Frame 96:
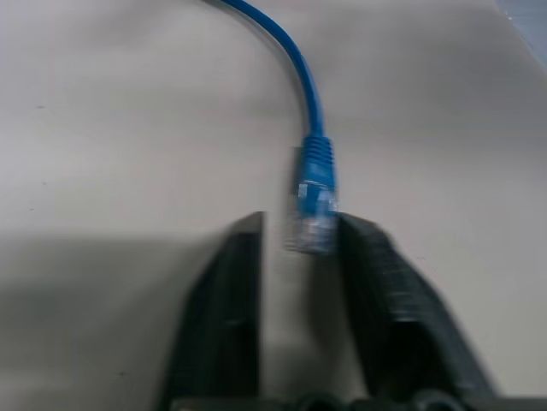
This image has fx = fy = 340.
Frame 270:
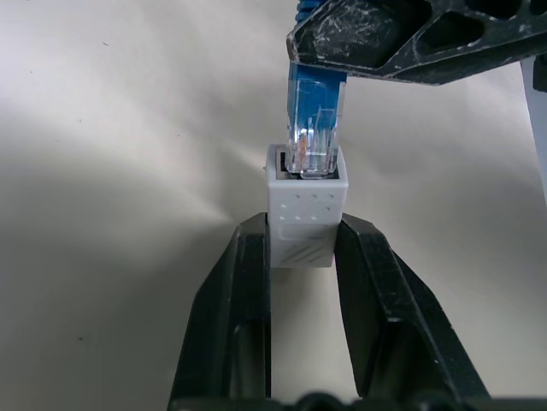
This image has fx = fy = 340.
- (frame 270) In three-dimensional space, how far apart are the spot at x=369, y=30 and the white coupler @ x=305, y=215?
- About 0.044 m.
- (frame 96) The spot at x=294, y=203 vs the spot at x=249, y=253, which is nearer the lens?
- The spot at x=249, y=253.
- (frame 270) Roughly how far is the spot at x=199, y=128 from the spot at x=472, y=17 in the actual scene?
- About 0.087 m.
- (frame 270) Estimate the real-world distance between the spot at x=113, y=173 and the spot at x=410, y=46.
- About 0.087 m.
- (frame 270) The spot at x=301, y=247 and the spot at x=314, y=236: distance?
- About 0.005 m.
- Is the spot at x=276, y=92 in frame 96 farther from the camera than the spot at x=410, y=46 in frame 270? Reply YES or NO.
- YES.
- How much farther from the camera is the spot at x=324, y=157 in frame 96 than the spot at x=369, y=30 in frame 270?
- 0.043 m.
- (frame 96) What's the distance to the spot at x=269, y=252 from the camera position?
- About 0.097 m.
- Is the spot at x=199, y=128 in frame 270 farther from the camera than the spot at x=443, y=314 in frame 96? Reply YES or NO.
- YES.
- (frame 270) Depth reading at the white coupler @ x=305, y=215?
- About 0.087 m.
